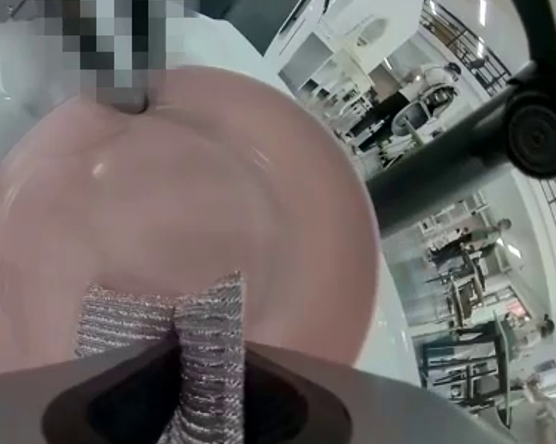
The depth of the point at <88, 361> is 52 mm.
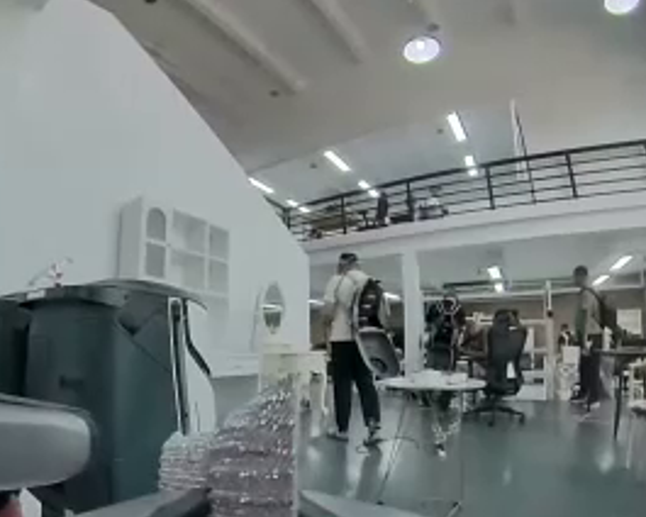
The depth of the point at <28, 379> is 1038 mm.
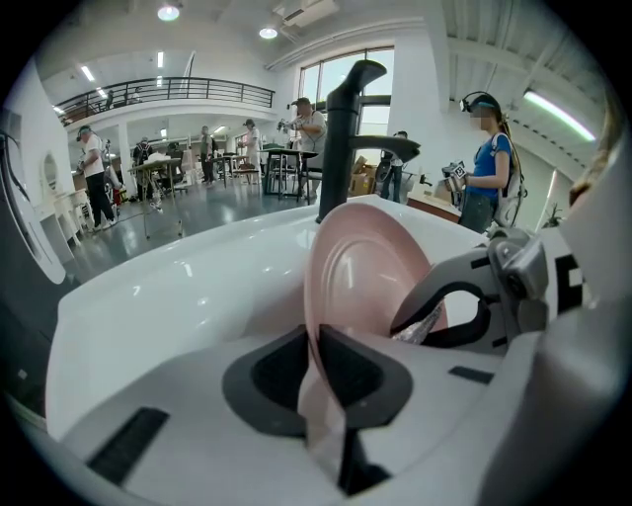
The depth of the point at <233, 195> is 2367 mm.
